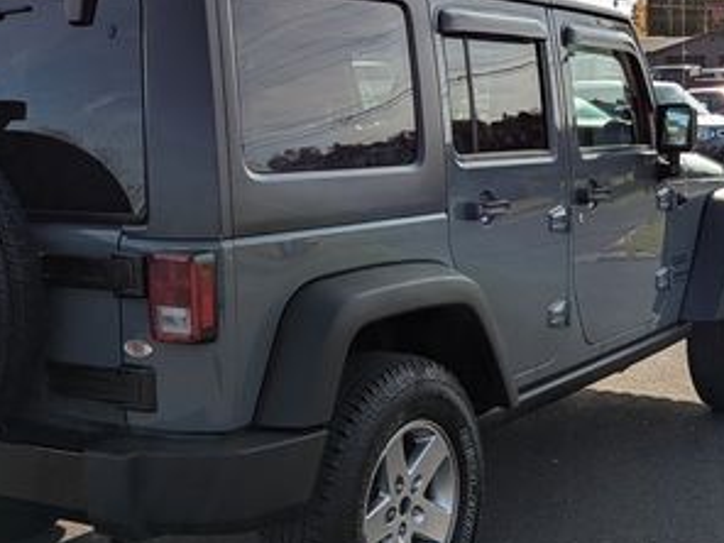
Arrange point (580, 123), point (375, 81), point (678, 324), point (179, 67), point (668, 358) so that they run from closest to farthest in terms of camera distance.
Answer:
point (179, 67) → point (375, 81) → point (580, 123) → point (678, 324) → point (668, 358)

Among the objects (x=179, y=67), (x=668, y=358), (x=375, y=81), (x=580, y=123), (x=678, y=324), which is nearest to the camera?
(x=179, y=67)

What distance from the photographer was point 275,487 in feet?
9.29

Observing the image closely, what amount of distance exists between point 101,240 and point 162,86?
439mm

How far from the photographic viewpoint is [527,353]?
404 centimetres

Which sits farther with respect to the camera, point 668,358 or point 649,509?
point 668,358

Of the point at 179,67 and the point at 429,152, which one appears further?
the point at 429,152

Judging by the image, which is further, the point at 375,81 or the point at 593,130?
the point at 593,130

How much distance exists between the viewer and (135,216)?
2867 mm

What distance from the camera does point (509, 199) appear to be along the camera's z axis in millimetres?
3890

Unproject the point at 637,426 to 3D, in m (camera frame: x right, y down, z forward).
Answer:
(1.41, 0.79, 5.55)

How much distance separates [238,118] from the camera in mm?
2868

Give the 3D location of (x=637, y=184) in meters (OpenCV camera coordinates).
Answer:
(1.21, -0.38, 4.82)

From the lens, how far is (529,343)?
4052mm

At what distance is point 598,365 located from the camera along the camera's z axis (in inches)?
177

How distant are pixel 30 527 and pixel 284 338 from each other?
1818 millimetres

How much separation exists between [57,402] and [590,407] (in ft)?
11.8

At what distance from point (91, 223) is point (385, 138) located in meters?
0.97

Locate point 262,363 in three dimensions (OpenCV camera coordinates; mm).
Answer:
(-266, 246, 2918)

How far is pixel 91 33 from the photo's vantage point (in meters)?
2.94

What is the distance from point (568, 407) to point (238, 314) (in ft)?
11.4

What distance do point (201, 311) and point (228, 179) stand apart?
347mm

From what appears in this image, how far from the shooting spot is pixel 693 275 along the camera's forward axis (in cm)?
539
